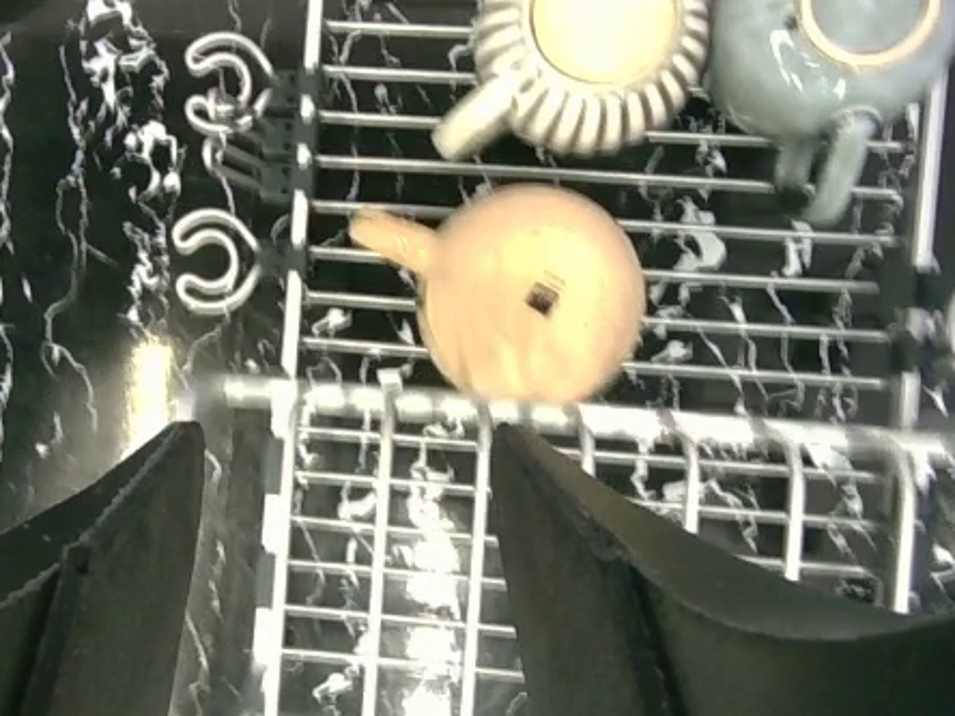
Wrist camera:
After rotating the frame by 180°, which direction from the tan cup at (536, 291), right or left, would you look to find the grey-green cup at (848, 1)? left
Which is safer from a crop that removes the bottom part of the photo, the tan cup at (536, 291) or the grey-green cup at (848, 1)? the grey-green cup
Mirror the photo across its vertical centre line. From the cream ribbed cup at (599, 11), which way is the grey-green cup at (848, 1) now, right or left? left
